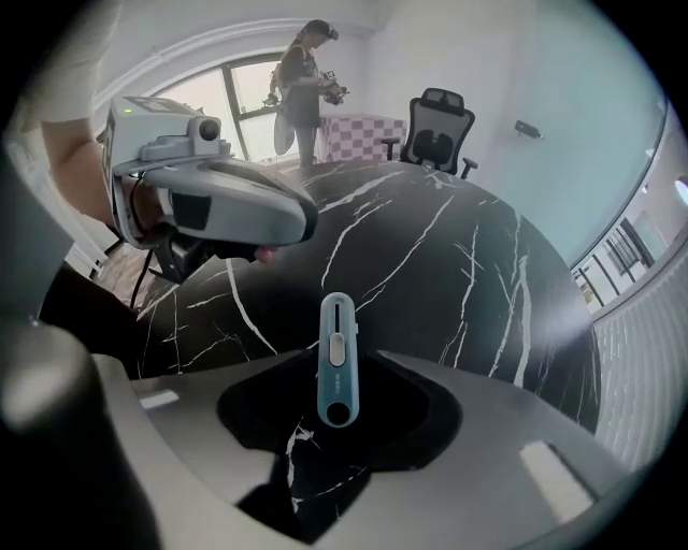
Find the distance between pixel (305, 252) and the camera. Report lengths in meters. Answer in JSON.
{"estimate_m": 0.194}
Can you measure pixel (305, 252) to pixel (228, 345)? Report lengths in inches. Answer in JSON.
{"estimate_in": 5.1}
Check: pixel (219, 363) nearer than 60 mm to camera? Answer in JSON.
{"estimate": false}
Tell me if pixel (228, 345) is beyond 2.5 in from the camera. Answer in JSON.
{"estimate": true}
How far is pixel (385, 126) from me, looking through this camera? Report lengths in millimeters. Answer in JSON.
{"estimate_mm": 999}
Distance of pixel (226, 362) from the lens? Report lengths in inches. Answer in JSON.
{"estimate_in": 4.5}
